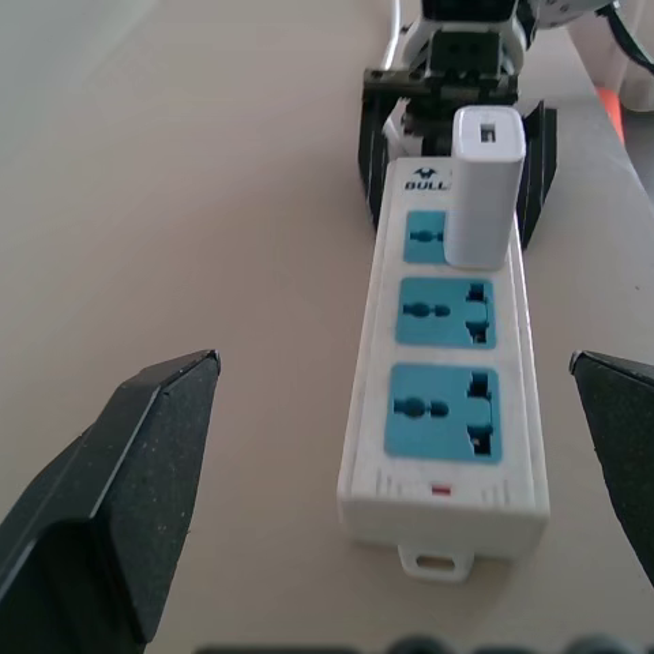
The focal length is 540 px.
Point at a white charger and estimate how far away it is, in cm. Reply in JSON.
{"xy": [483, 184], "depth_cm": 16.4}
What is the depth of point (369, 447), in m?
0.145
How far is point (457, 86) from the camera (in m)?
0.266
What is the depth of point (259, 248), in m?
0.284
